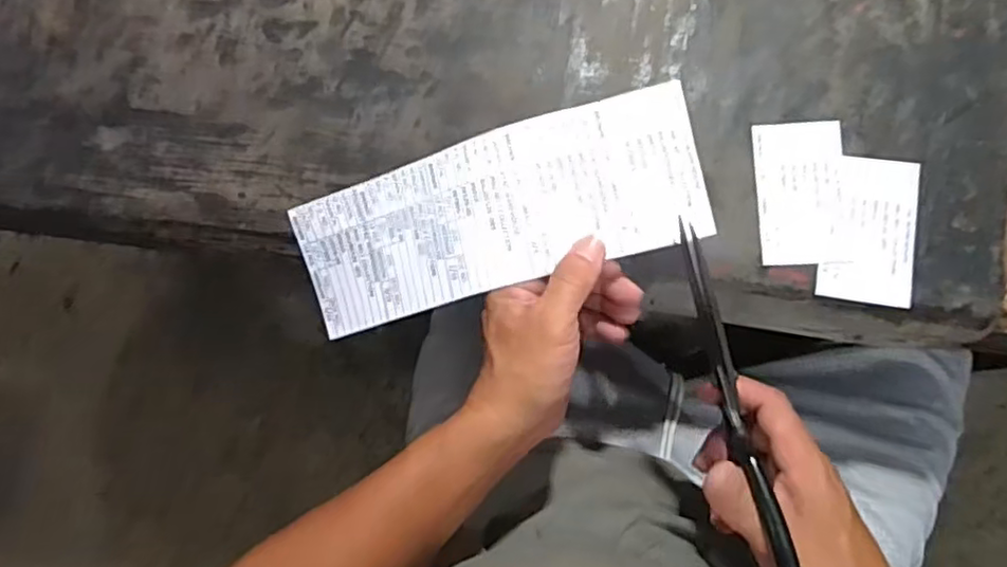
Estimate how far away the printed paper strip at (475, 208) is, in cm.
40.9
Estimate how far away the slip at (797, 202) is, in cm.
42.8
